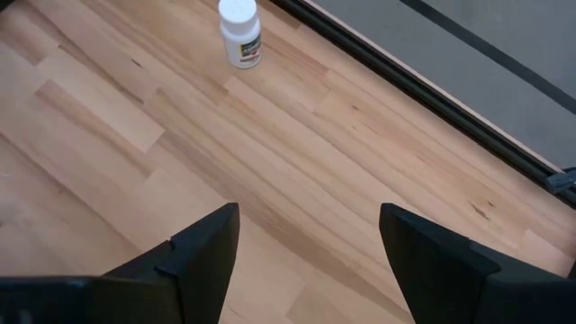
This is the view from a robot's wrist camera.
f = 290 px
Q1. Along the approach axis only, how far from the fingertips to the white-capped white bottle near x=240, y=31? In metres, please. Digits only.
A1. 0.285

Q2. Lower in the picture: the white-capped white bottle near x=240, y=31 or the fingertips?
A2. the fingertips

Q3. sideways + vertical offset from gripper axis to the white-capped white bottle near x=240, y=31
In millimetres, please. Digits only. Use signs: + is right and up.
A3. -66, 83

